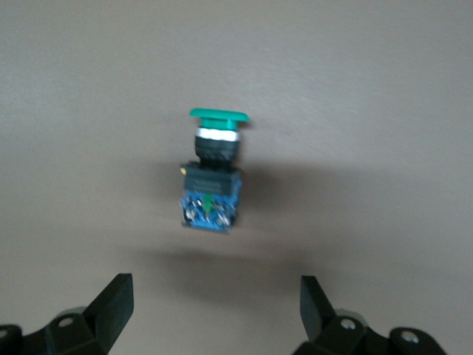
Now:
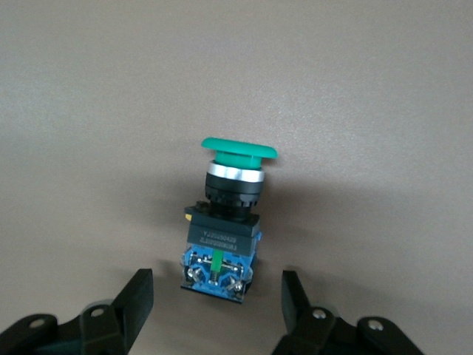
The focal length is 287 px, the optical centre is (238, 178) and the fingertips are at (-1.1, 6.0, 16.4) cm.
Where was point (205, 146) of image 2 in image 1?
[192, 114]
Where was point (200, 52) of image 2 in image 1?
[184, 39]
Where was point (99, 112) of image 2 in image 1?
[103, 93]
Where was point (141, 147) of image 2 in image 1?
[141, 121]
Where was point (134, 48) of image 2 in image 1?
[128, 38]
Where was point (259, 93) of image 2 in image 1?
[233, 71]
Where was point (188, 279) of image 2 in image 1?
[186, 218]
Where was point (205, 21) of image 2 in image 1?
[186, 12]
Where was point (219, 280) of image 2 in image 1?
[210, 217]
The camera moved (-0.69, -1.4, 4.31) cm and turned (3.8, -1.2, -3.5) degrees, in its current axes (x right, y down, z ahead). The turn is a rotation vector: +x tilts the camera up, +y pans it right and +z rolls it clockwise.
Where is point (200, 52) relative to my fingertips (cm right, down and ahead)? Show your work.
Same point in image 1: (184, 39)
Lens distortion: small
With the camera's turn undone = (184, 39) rotated by (-3.8, 1.2, 3.5) degrees = (199, 59)
Disparity in y = 59 - 52 = 7 px, too small to triangulate
Depth ~ 16.5 cm
Right of the camera = (x - centre x) * depth / focal length = (200 - 238) * 16.5 / 287 = -2.2 cm
Down from the camera = (y - centre y) * depth / focal length = (52 - 178) * 16.5 / 287 = -7.2 cm
From the fingertips = (right, down, depth) - fingertips = (-2.2, -7.2, 16.5) - (-1.1, 6.0, 16.4) = (-1.1, -13.2, 0.1) cm
Is that point where the fingertips would close? no
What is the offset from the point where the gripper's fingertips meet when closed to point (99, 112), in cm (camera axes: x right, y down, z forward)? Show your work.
Same point in image 1: (103, 93)
Lens distortion: small
With the camera's turn undone = (103, 93) rotated by (-3.8, 1.2, 3.5) degrees = (117, 106)
Disparity in x = 117 - 99 = 18 px
Pixels from centre = 117 - 238 = -121 px
Depth = (focal length * move right - pixels from centre * move ahead) / disparity = (287 * (-0.69) - (-121) * 4.31) / 18 = (-198.03 - (-521.51)) / 18 = 323.48 / 18 = 18.0 cm
Right of the camera = (x - centre x) * depth / focal length = (99 - 238) * 18.0 / 287 = -8.7 cm
Down from the camera = (y - centre y) * depth / focal length = (112 - 178) * 18.0 / 287 = -4.1 cm
From the fingertips = (right, down, depth) - fingertips = (-8.7, -4.1, 18.0) - (-1.1, 6.0, 16.4) = (-7.6, -10.1, 1.6) cm
Is that point where the fingertips would close? no
